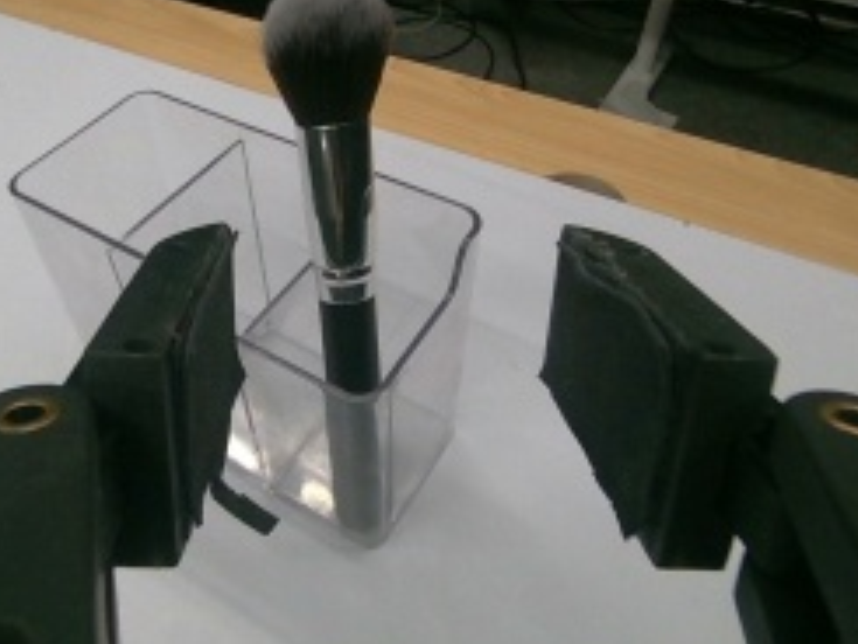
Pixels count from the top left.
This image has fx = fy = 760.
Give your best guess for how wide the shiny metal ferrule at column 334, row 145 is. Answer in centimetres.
1.8

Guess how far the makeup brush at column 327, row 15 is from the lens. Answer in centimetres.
18.7

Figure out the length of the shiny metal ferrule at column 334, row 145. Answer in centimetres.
4.8

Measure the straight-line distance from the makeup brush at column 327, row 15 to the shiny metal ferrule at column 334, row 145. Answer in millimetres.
32

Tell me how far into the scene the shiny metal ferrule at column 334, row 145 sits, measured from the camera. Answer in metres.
0.200

